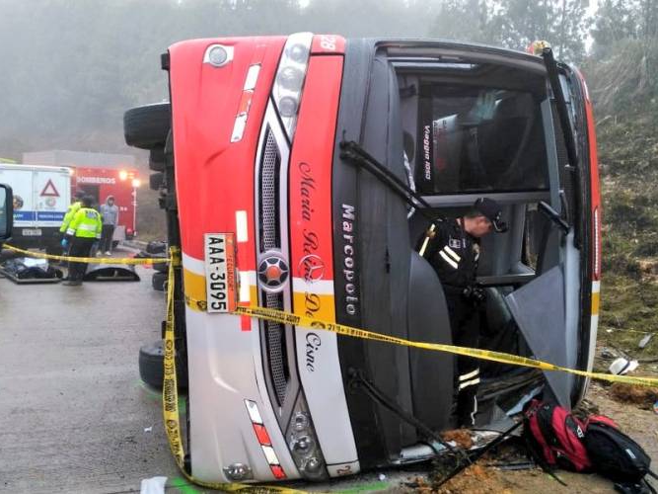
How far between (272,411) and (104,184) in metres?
19.3

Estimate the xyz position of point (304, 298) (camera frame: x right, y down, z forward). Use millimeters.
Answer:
(-112, 235, 2814)

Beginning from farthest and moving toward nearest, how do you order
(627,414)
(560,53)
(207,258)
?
(560,53) → (627,414) → (207,258)

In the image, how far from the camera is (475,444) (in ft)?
11.0

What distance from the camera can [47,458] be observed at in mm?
3619

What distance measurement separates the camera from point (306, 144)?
278 centimetres

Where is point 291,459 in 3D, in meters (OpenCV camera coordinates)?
(-0.18, 1.00, 2.91)

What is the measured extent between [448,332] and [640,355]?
3904 millimetres

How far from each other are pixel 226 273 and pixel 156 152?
52.6 inches

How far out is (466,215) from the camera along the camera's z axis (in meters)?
3.81

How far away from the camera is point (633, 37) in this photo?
17.9 meters

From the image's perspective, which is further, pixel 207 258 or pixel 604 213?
pixel 604 213

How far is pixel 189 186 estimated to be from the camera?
108 inches

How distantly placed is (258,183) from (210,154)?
25 cm

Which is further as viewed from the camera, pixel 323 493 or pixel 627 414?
pixel 627 414

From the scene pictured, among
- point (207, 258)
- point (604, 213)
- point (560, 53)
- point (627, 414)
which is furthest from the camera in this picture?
point (560, 53)

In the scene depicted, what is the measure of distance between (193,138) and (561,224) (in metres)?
2.06

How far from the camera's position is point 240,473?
2.91 metres

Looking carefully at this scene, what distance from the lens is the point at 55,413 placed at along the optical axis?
14.5ft

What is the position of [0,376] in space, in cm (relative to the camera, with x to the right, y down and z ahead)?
(-283, 112, 531)

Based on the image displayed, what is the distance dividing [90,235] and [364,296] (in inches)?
367

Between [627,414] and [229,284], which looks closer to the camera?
[229,284]

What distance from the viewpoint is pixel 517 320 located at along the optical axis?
342 cm
